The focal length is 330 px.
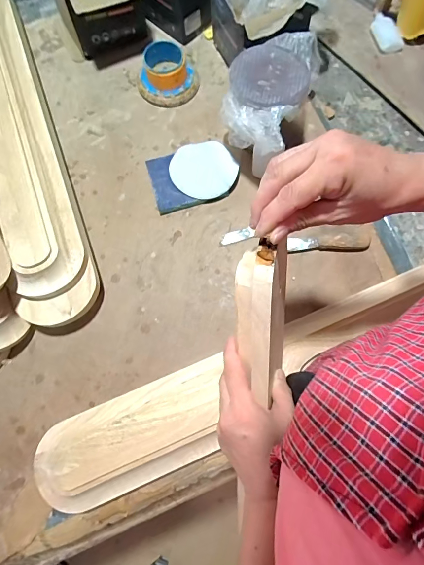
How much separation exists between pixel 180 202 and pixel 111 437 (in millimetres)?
369

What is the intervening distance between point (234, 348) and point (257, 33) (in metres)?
0.496

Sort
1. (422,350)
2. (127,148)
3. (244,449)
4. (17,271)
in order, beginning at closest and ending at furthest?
(422,350)
(244,449)
(17,271)
(127,148)

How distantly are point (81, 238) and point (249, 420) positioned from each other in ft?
1.249

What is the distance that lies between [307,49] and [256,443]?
56.0 cm

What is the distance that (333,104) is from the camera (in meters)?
0.618

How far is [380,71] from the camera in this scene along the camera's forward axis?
621 mm

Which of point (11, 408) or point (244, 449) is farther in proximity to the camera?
point (11, 408)

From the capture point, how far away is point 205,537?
1057 mm

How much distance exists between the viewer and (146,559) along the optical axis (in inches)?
40.61

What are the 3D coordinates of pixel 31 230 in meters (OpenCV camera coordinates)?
(-0.250, -0.070, 0.495)

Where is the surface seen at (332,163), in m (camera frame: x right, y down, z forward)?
(0.083, -0.080, 0.224)

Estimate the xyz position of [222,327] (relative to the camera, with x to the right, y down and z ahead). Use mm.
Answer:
(19, 73, 527)

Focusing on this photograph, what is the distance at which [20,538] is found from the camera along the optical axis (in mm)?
463

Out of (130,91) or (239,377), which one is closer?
(239,377)

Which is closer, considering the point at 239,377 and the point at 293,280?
the point at 239,377

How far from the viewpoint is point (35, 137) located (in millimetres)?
565

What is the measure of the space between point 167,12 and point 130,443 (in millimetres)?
731

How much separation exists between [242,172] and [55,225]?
0.308 metres

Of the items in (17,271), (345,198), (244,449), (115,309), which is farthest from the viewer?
(115,309)

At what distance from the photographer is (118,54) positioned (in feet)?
2.223

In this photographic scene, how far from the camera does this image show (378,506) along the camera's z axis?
13.4 centimetres

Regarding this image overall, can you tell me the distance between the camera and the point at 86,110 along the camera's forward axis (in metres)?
0.646
